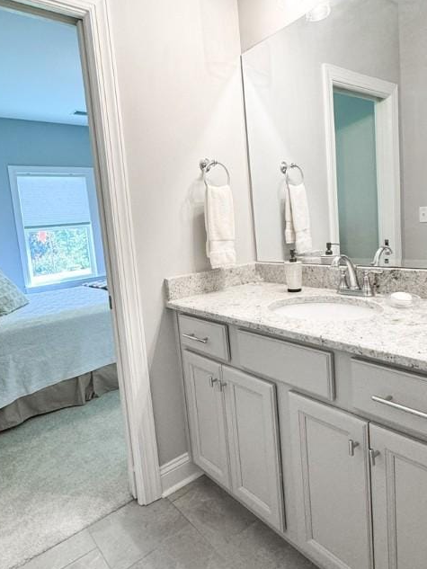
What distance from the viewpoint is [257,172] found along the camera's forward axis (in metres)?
1.93

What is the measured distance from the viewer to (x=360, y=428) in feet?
3.25

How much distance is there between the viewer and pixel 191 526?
1.57 meters

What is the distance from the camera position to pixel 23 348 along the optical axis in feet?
8.13

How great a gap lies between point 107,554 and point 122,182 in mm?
1452

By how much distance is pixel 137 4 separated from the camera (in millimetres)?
1517

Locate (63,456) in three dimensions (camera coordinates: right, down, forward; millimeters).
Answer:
(-835, 953, 2121)

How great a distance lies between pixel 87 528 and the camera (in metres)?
1.61

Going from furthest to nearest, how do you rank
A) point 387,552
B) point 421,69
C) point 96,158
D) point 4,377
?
point 4,377
point 96,158
point 421,69
point 387,552

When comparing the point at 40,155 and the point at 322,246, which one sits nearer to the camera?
the point at 322,246

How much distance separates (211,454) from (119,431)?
3.02 ft

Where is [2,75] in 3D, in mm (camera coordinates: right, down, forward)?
(-1725, -1715, 2995)

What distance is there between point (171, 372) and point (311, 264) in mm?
837

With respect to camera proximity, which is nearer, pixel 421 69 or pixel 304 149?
pixel 421 69

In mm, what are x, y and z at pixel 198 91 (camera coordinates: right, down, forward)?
(-72, -922, 1735)

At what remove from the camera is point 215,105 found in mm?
1804

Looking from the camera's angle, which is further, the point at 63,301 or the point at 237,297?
the point at 63,301

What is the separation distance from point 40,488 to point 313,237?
1.80 meters

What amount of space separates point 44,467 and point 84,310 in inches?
43.4

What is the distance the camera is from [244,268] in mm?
1985

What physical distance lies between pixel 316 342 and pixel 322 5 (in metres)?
1.39

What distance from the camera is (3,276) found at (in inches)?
127

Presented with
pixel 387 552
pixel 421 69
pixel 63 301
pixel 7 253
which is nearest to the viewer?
pixel 387 552
